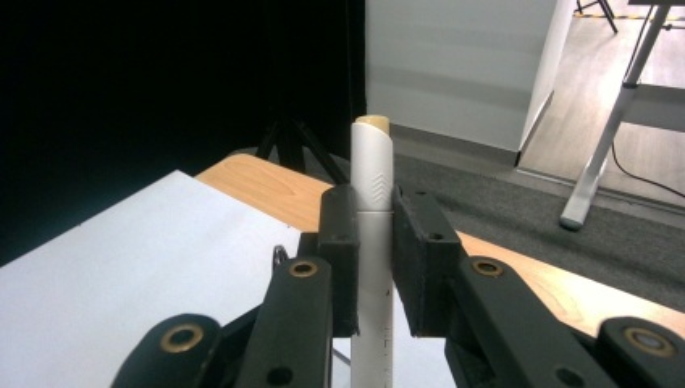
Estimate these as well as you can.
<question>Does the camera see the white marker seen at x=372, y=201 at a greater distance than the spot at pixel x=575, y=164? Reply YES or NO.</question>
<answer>NO</answer>
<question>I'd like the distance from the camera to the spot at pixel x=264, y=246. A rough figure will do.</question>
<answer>34 cm</answer>
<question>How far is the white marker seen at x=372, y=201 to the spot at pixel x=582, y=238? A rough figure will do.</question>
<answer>136 cm</answer>
